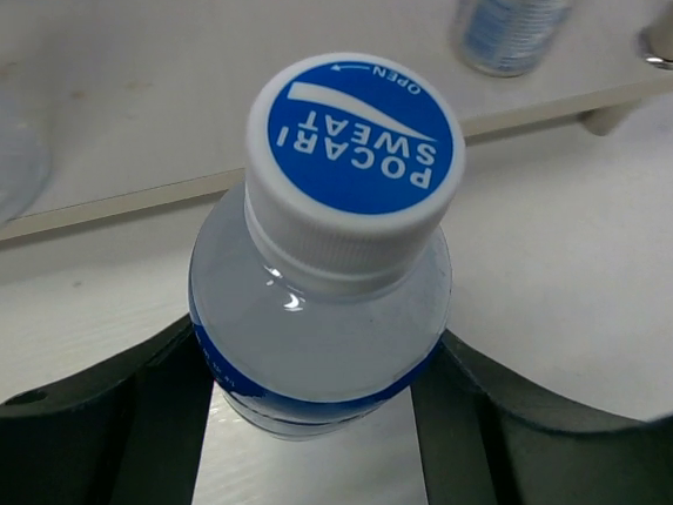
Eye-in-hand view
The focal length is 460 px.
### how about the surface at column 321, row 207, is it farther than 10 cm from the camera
no

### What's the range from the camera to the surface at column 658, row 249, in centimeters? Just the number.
28.4

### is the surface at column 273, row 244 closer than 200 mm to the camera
yes

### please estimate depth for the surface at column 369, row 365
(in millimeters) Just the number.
89

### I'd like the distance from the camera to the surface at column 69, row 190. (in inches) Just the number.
8.5

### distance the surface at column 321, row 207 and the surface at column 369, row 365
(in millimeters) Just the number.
40

